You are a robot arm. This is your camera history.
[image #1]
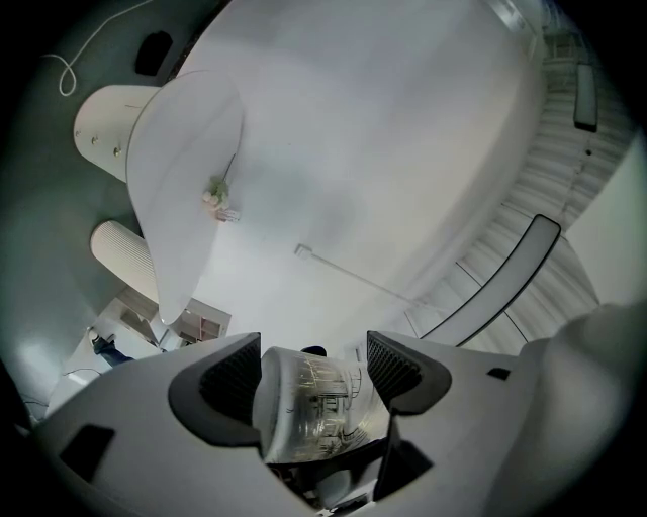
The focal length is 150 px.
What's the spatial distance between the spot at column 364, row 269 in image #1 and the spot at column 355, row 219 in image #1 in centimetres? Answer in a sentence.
The actual distance between the spot at column 364, row 269 in image #1 and the spot at column 355, row 219 in image #1 is close to 40.0 cm.

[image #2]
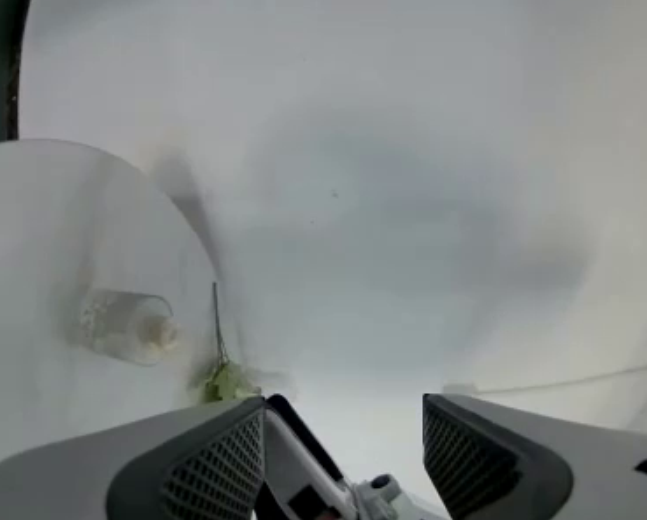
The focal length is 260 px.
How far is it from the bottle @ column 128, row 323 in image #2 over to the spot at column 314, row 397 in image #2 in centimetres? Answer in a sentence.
The distance from the bottle @ column 128, row 323 in image #2 to the spot at column 314, row 397 in image #2 is 52.7 cm.

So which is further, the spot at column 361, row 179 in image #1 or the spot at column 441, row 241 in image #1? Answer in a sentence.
Of the spot at column 361, row 179 in image #1 and the spot at column 441, row 241 in image #1, the more distant from the viewpoint is the spot at column 441, row 241 in image #1.

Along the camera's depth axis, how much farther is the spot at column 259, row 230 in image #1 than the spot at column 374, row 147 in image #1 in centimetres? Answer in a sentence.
How much farther the spot at column 259, row 230 in image #1 is than the spot at column 374, row 147 in image #1 from the camera: 22.4 cm.

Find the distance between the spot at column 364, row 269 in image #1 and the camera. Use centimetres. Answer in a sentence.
The spot at column 364, row 269 in image #1 has a depth from the camera of 116.0 cm.

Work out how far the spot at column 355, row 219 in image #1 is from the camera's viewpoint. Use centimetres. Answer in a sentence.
Measured from the camera, the spot at column 355, row 219 in image #1 is 98.2 cm away.

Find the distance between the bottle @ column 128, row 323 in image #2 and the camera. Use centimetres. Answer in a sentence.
The picture puts the bottle @ column 128, row 323 in image #2 at a depth of 28.0 cm.

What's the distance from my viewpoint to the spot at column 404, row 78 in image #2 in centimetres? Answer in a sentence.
The distance from the camera to the spot at column 404, row 78 in image #2 comes out to 38.6 cm.

